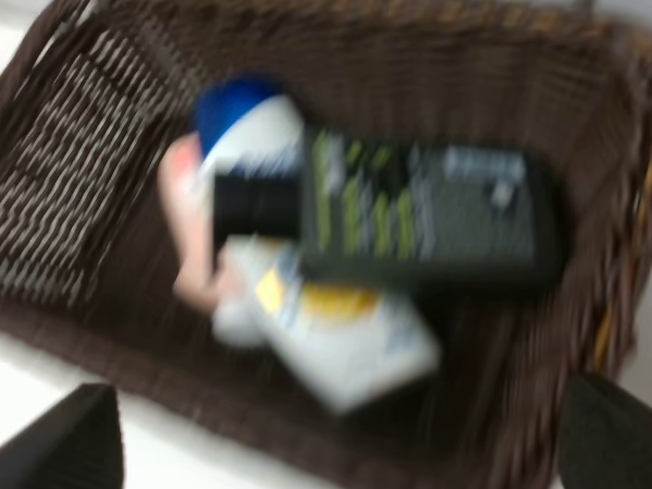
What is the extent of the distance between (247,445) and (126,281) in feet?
0.533

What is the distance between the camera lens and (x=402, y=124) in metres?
0.377

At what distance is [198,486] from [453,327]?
0.153 m

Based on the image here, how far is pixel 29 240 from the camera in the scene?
0.400 meters

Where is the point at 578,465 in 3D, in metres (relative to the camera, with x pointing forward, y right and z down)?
(0.112, 0.042, 0.037)

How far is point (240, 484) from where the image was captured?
32.9 centimetres

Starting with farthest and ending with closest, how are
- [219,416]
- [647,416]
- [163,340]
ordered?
[163,340], [219,416], [647,416]

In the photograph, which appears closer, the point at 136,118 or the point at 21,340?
the point at 21,340

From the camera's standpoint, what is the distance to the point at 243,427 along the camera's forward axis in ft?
0.936

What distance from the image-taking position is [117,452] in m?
0.117

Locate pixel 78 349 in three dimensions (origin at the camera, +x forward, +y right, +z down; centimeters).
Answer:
(32.7, -12.3, 5.2)

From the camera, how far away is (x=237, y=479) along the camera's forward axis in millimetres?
330

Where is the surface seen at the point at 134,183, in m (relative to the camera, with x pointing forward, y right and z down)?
(0.432, -0.126, -0.040)

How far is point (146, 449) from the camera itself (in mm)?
351

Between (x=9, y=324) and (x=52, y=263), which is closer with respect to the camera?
(x=9, y=324)

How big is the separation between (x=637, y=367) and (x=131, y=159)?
0.323 metres

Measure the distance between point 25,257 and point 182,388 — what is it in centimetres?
16.2

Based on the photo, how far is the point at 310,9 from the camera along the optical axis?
0.347 meters

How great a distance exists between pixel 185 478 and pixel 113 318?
0.109 m

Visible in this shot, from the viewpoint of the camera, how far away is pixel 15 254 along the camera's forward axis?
1.292ft

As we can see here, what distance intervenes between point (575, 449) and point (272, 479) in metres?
0.237

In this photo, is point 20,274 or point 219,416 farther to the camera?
point 20,274

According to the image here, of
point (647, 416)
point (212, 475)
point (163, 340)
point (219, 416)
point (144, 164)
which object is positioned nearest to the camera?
point (647, 416)
